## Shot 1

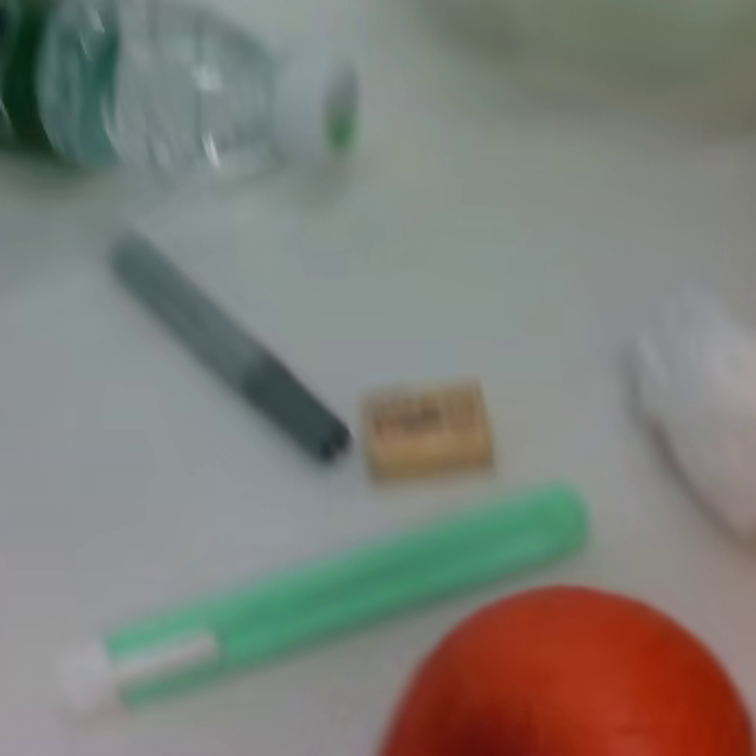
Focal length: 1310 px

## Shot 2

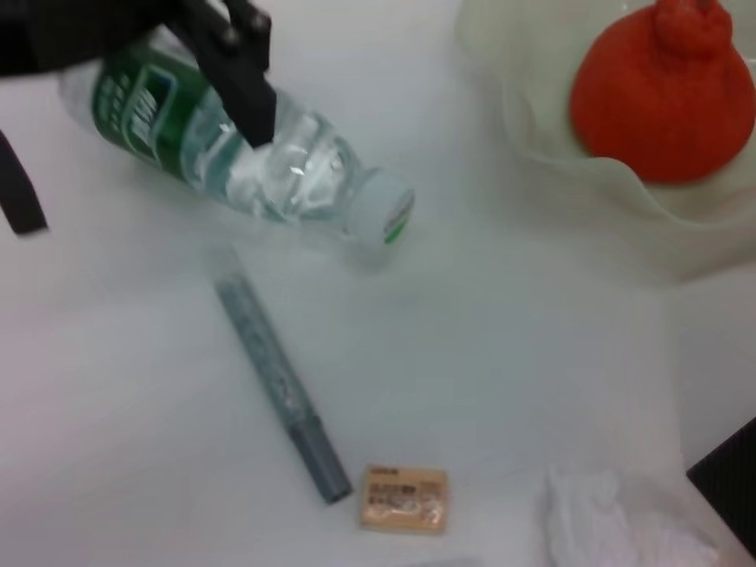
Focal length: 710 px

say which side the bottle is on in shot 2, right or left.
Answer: left
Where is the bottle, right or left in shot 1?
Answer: left
